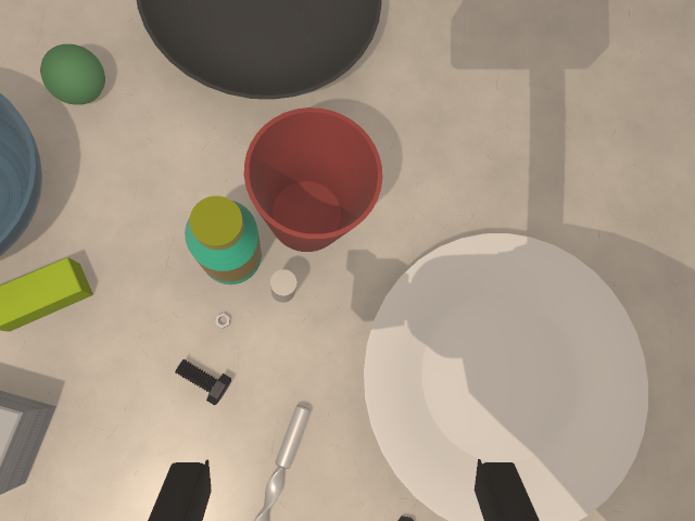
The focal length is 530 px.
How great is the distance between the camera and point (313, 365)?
1.295 feet

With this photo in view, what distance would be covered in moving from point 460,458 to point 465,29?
359 mm

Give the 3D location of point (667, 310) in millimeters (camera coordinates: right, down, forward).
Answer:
(265, 42, 439)

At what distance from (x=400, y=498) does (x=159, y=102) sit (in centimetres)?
35.4

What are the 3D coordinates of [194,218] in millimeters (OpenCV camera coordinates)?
(-88, -24, 306)

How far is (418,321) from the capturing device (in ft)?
1.318

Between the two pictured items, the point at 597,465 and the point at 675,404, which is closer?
the point at 597,465

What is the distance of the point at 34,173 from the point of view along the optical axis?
0.339m

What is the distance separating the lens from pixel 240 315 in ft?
1.297

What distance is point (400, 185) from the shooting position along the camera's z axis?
0.431 meters

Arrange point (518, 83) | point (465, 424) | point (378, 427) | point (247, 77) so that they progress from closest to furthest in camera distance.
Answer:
1. point (378, 427)
2. point (465, 424)
3. point (247, 77)
4. point (518, 83)

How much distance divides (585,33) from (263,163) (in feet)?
1.101

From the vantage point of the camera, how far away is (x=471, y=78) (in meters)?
0.459

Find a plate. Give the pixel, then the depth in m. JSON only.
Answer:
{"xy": [506, 377], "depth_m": 0.407}

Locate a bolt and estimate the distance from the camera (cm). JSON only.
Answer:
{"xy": [204, 380], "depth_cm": 37.1}

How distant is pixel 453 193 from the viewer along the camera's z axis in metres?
0.436

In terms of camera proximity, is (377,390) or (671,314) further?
(671,314)

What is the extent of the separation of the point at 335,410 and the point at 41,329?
0.713 ft

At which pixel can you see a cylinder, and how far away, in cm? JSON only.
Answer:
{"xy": [282, 286], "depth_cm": 36.3}

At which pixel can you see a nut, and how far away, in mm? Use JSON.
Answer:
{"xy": [220, 316], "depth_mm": 388}

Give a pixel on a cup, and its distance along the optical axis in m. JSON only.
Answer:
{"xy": [312, 176], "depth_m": 0.410}

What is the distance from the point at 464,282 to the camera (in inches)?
16.22

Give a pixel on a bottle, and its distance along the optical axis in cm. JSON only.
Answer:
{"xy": [224, 240], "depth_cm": 30.6}
